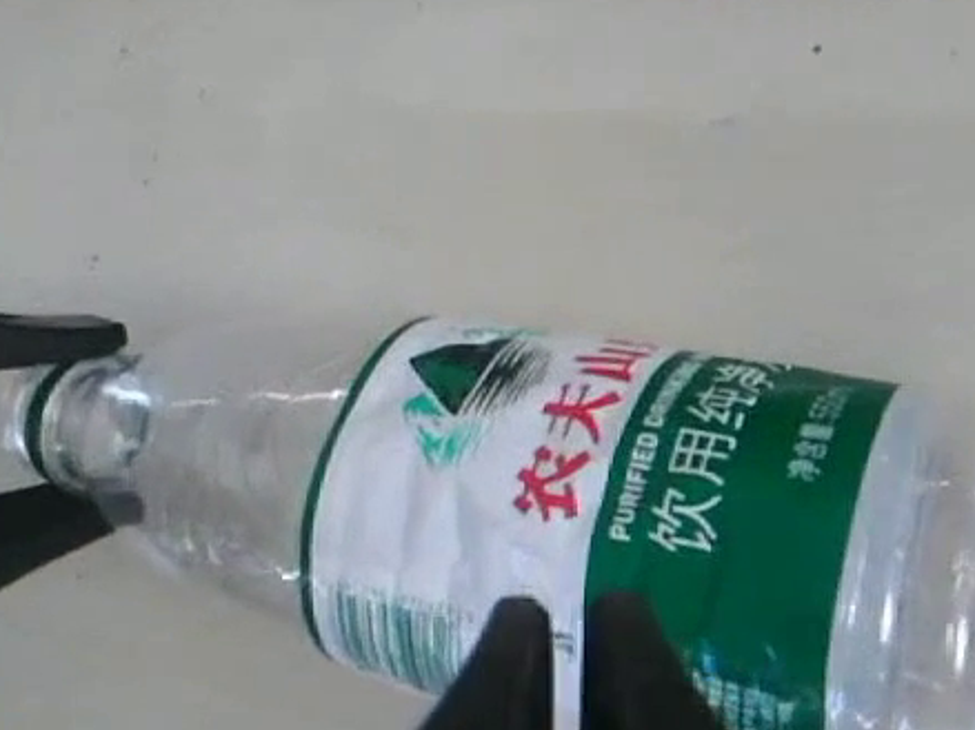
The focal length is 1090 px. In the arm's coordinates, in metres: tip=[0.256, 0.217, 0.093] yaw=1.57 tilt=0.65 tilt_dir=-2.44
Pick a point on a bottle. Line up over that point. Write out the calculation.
Bottle: pixel (751, 498)
Spot straight below the gripper: (673, 643)
Offset right in the picture: about 0.010 m
Offset up in the picture: about 0.020 m
Picture right, in the arm's axes = (cos(yaw), sin(yaw)) = (cos(1.57), sin(1.57)) = (0.001, 1.000)
Picture up, in the arm's axes = (-sin(yaw), cos(yaw)) = (-1.000, 0.001)
Move = offset right * picture right + offset up * picture up = 0.010 * (0.001, 1.000) + 0.020 * (-1.000, 0.001) = (-0.020, 0.010) m
Goal = tip + move = (0.256, 0.217) + (-0.020, 0.010) = (0.236, 0.227) m
Distance to move = sqrt((-0.020)^2 + 0.010^2) = 0.022 m
Lined up already (within 0.02 m)? 0.022 >= 0.02, so no
